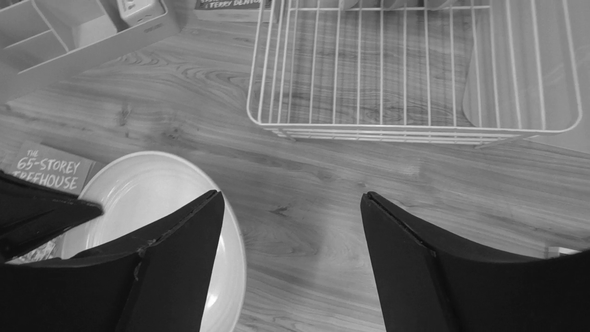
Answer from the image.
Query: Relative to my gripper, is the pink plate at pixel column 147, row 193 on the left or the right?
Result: Left
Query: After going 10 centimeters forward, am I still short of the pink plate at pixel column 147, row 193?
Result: No
